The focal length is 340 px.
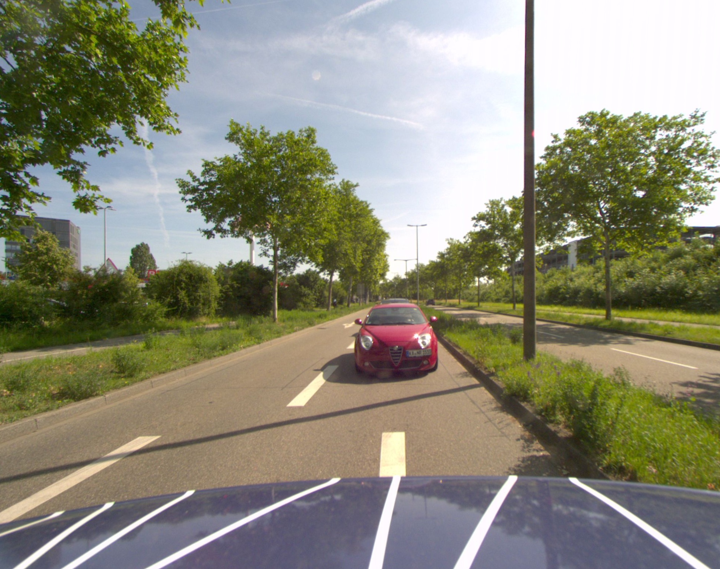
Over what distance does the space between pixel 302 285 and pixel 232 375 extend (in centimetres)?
4831

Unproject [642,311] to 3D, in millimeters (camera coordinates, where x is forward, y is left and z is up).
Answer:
(25992, -23558, -2227)

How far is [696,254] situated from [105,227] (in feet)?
198

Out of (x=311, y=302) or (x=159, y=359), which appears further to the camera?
(x=311, y=302)

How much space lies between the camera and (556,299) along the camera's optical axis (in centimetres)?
4542

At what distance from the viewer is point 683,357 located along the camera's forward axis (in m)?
8.69

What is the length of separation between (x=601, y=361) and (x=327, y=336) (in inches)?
434

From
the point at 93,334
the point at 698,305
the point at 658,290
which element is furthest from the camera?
the point at 658,290

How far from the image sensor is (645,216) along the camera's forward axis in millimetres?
14322

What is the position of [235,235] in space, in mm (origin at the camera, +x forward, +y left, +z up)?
(19854, 6599, 2593)

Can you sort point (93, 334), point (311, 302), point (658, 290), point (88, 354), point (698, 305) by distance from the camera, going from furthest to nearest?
1. point (311, 302)
2. point (658, 290)
3. point (698, 305)
4. point (93, 334)
5. point (88, 354)

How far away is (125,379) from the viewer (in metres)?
6.83

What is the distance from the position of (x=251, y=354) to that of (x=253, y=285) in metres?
22.2

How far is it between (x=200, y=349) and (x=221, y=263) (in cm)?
2376

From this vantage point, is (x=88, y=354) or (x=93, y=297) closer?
(x=88, y=354)

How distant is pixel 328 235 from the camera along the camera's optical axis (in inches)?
852

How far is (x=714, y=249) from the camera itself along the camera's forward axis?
28938mm

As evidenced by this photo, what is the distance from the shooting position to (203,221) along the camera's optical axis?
17344 mm

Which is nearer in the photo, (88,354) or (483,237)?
(88,354)

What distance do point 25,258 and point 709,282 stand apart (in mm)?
45164

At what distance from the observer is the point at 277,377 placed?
7.71 meters

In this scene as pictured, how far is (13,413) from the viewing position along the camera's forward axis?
5.16 meters

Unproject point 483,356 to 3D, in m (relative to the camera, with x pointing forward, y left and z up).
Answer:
(6.44, -2.44, -1.42)
